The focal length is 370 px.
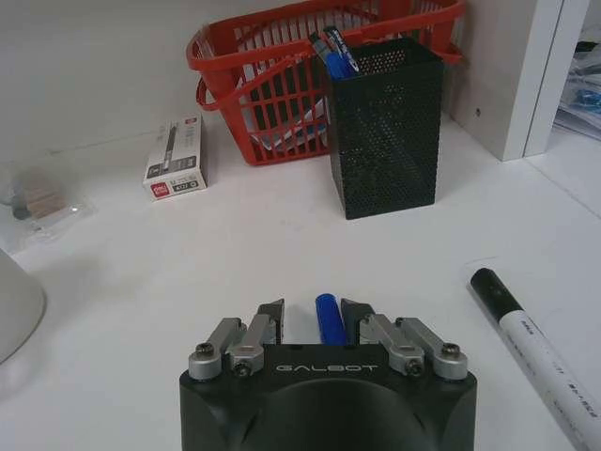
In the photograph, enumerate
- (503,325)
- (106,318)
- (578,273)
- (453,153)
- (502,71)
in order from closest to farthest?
1. (503,325)
2. (578,273)
3. (106,318)
4. (502,71)
5. (453,153)

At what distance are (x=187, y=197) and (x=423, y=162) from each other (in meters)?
0.22

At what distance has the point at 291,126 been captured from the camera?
0.35 m

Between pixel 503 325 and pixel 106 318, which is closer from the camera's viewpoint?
pixel 503 325

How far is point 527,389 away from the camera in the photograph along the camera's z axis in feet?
0.57

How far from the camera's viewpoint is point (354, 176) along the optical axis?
26.8 cm

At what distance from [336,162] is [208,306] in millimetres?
142

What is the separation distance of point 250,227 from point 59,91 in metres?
0.35

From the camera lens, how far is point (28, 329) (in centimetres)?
25.1

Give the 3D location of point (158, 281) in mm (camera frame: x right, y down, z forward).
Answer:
(-104, 40, 275)

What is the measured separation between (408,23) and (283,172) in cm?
16.6

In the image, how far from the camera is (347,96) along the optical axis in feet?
0.76

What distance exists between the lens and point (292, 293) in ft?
0.80

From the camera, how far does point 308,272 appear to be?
0.843 ft

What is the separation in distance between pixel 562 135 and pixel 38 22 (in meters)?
0.56

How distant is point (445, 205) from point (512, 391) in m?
0.15

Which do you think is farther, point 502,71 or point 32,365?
point 502,71

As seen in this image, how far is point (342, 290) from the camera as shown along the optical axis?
239 mm

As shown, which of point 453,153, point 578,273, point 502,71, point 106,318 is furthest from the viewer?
point 453,153

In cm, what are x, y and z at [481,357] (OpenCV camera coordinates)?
(9.6, 6.8, 19.1)

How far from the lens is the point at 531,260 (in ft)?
0.76

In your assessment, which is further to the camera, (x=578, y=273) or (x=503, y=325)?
(x=578, y=273)

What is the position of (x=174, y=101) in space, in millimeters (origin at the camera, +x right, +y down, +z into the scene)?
(-162, -168, 483)
